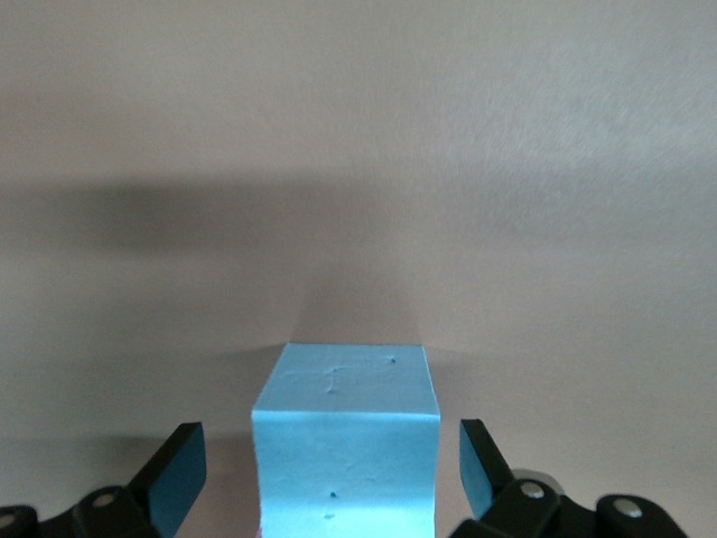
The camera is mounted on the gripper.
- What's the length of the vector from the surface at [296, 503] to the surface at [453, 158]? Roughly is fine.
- approximately 6 inches
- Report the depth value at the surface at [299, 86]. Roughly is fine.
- approximately 7 inches
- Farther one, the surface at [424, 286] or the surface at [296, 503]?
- the surface at [424, 286]
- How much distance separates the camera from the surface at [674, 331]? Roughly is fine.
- approximately 7 inches
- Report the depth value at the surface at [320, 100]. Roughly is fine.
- approximately 7 inches
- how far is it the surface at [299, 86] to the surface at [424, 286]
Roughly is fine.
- approximately 4 inches
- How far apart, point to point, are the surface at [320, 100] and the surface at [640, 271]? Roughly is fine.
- approximately 6 inches
